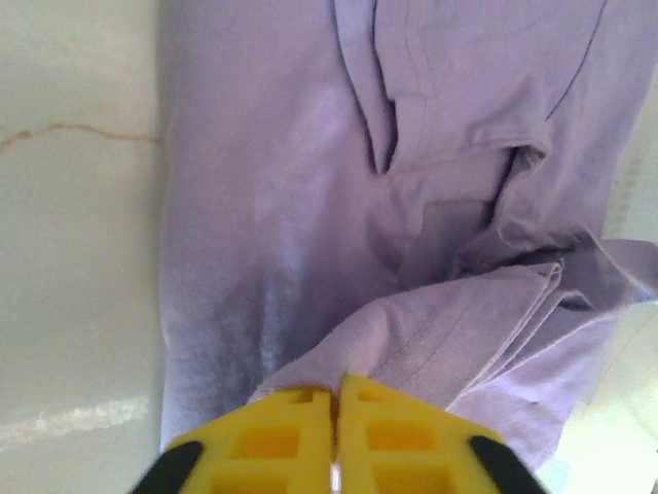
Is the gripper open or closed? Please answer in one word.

Closed

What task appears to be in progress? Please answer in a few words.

Folding or manipulating fabric

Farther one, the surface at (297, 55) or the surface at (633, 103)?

The surface at (633, 103).

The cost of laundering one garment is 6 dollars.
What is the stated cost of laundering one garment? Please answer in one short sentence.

The stated cost is 6 dollars.

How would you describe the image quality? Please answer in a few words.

Somewhat soft, with bright lighting

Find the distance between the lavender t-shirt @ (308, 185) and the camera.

14.0 cm.

